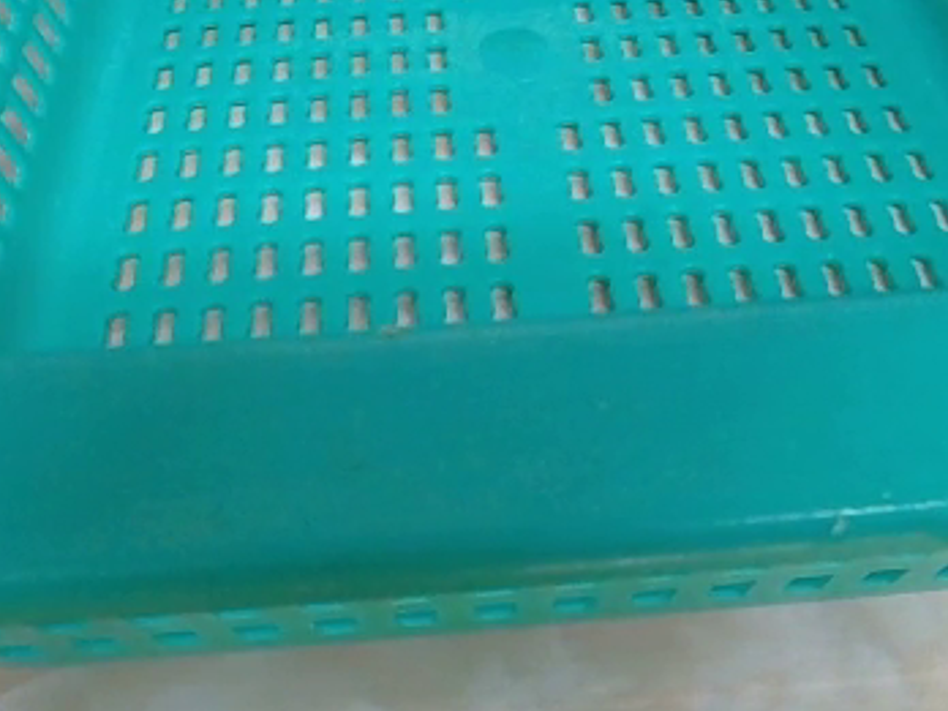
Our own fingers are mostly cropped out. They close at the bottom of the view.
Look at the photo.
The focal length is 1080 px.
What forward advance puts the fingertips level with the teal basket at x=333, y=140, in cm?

around 15.3 cm

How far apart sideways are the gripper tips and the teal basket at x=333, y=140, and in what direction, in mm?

left by 39 mm

